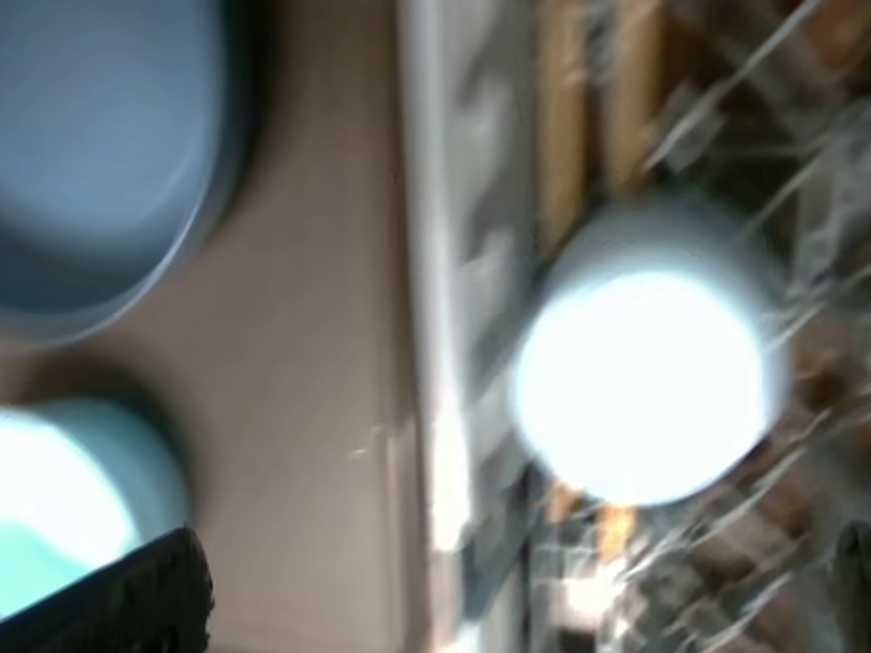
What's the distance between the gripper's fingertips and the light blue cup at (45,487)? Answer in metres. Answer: 0.342
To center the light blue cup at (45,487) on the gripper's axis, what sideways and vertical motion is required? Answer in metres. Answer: 0.244 left and 0.133 down
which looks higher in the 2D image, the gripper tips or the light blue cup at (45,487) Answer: the light blue cup at (45,487)
